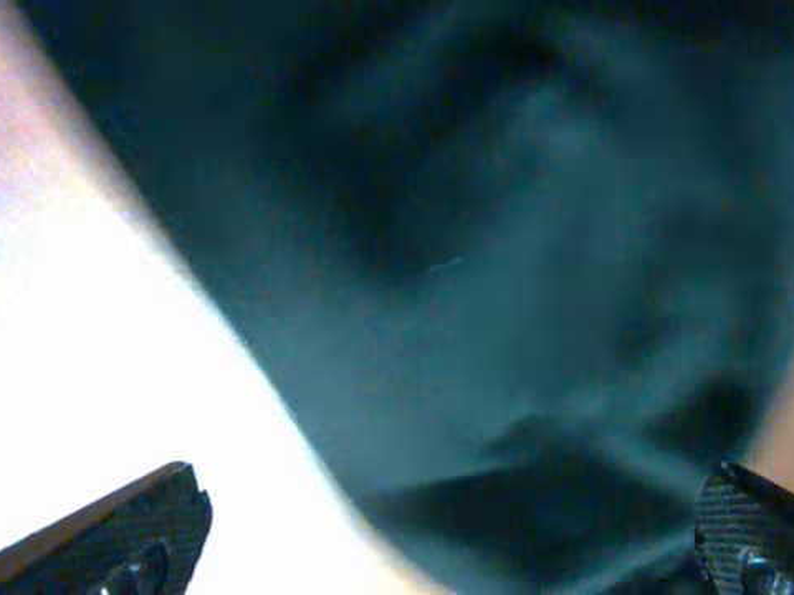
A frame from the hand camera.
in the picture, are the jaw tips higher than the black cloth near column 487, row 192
No.

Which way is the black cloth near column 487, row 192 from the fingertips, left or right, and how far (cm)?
About 1.0 centimeters to the right.

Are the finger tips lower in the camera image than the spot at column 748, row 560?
No.

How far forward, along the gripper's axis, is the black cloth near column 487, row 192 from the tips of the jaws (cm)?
About 8.6 centimeters, forward only.

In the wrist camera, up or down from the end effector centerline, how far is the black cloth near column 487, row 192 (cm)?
It's 3.3 centimeters up.

